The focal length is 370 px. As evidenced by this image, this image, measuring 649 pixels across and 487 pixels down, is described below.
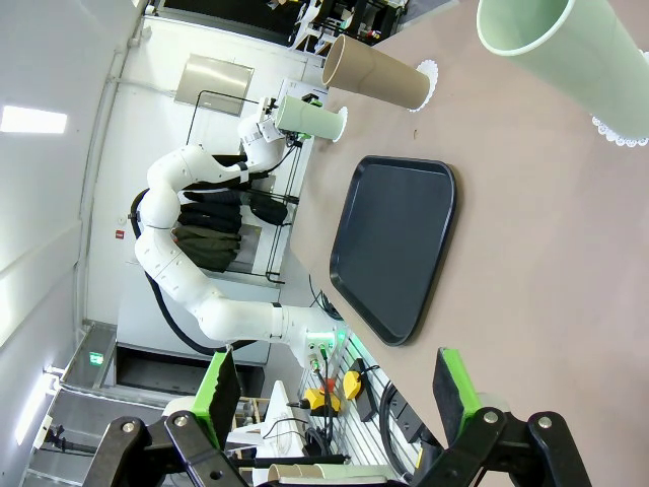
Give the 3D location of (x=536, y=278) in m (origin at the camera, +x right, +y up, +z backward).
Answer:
(0.199, -0.020, -0.307)

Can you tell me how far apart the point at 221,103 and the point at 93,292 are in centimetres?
282.4

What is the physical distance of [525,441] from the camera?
0.09 m

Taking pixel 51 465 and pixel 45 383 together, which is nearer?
pixel 51 465

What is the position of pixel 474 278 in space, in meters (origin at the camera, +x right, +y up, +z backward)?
(0.167, -0.024, -0.391)

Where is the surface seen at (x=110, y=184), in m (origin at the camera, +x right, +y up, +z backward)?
(-2.535, 0.859, -3.758)

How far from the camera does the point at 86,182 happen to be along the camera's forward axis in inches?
137.25

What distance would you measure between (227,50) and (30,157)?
8.429 ft

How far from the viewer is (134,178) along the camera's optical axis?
3.82 m

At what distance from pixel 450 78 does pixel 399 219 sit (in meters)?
0.23

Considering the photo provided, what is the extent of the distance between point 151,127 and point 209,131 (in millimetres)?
694

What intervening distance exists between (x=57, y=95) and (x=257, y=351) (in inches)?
143.96

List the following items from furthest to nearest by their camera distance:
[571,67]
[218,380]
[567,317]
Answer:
[567,317], [571,67], [218,380]

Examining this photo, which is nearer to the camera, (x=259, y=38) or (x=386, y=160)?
(x=386, y=160)

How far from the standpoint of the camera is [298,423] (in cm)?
107.1

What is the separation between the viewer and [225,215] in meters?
3.93

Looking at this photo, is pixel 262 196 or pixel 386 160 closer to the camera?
pixel 386 160

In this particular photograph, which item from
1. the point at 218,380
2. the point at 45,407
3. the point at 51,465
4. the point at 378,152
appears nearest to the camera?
the point at 218,380

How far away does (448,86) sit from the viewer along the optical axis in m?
0.48

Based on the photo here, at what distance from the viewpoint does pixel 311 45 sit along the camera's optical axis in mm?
3160

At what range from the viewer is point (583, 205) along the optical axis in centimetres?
26.5

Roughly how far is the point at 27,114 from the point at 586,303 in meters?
2.99

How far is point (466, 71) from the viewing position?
443 millimetres
